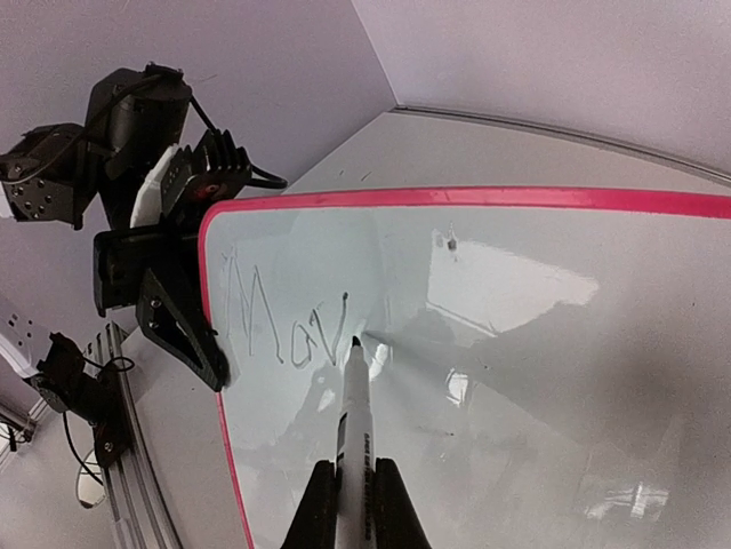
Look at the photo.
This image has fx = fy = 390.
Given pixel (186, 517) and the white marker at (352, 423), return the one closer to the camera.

The white marker at (352, 423)

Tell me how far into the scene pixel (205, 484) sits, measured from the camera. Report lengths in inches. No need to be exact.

Roughly 14 in

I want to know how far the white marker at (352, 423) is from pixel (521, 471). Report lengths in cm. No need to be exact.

Roughly 6 cm

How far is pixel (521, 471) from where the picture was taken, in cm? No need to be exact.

Roughly 11 cm

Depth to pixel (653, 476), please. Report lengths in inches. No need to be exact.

Roughly 3 in

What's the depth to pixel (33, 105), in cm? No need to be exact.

Roughly 42 cm

